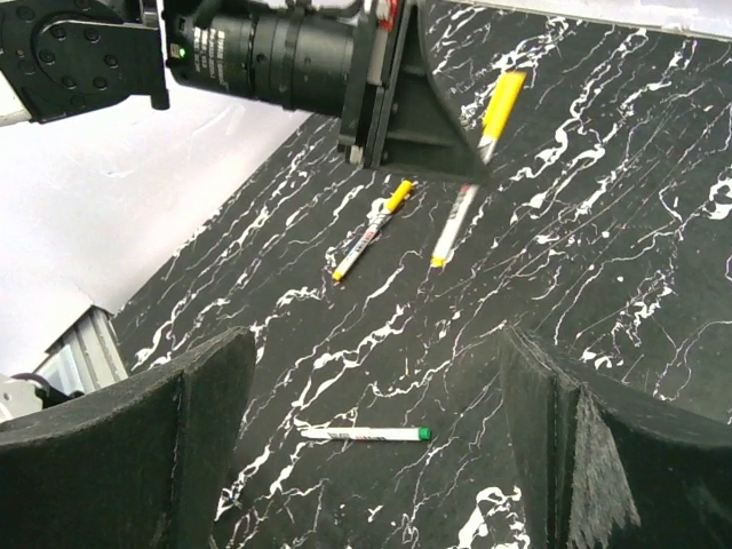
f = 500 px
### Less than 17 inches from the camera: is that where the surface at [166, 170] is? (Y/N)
N

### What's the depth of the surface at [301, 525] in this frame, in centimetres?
approximately 42.6 centimetres

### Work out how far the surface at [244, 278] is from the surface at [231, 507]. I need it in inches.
approximately 10.7 inches

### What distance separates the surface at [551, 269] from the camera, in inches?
approximately 17.2 inches

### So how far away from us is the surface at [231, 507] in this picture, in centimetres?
approximately 47.0 centimetres

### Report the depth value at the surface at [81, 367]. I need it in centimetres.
approximately 70.7 centimetres

